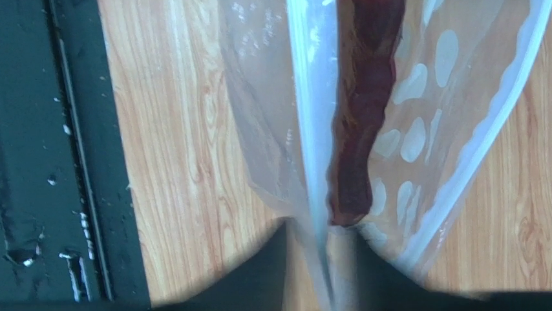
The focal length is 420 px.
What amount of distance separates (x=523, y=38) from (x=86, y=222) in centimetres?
41.9

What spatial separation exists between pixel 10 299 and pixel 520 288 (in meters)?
0.467

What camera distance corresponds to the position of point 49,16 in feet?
1.160

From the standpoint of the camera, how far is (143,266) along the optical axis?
37.6cm

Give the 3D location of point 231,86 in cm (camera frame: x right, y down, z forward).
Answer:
(-3.6, -5.7, 36.1)

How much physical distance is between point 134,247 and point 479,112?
334mm

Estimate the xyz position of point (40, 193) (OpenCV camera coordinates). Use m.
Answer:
(-0.192, 0.032, 0.360)

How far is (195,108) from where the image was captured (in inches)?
14.21

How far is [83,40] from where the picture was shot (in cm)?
35.8

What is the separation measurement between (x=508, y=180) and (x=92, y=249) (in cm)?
38.3

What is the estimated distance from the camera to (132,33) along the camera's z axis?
1.161 feet

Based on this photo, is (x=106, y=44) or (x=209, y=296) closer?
(x=209, y=296)

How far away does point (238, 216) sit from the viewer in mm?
370

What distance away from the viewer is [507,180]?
37.7 centimetres

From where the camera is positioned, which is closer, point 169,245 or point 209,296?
point 209,296

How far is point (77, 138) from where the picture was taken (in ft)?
1.200

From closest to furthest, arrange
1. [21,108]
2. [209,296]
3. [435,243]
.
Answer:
1. [209,296]
2. [21,108]
3. [435,243]
